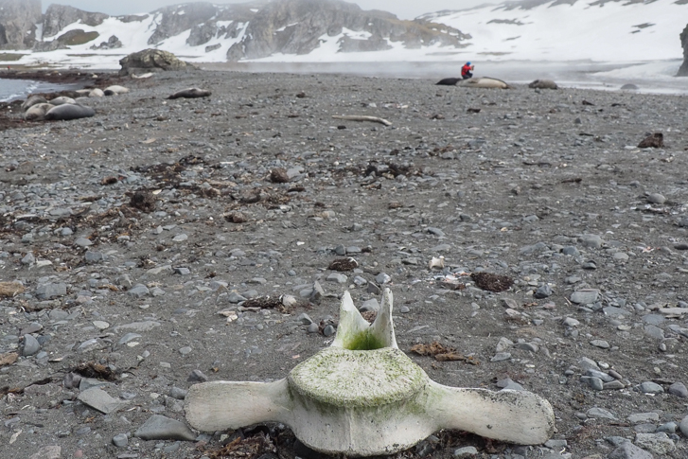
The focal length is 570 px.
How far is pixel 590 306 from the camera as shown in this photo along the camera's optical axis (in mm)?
5028

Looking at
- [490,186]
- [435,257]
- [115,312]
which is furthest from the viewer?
[490,186]

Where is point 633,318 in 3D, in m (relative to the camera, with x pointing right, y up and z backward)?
(2.17, -0.65, -4.81)

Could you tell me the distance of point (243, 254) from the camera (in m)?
6.33

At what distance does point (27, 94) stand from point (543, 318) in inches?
1371

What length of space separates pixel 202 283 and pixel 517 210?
4.10 meters

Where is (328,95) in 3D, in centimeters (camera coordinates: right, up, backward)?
(-50, 419, -1767)

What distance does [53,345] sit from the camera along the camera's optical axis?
4.31m

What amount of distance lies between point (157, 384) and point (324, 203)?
4.60 meters

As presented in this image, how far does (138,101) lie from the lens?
1907cm

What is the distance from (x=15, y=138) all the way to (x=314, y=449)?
12.8 m

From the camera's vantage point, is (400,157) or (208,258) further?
(400,157)

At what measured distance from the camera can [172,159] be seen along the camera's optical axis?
34.1 feet

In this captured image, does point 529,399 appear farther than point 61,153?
No

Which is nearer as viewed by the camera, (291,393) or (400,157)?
(291,393)

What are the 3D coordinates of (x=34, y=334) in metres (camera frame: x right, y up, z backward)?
(-2.50, -0.85, -4.44)

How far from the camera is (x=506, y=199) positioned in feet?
26.2

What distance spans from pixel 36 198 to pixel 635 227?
798 cm

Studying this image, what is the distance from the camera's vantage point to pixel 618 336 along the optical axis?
4.54 m

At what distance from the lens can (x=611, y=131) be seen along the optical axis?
40.7 ft

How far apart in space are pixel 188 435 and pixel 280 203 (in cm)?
505

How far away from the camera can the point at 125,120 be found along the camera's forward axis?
14.6 meters

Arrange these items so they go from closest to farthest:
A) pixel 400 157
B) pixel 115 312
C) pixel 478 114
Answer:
1. pixel 115 312
2. pixel 400 157
3. pixel 478 114
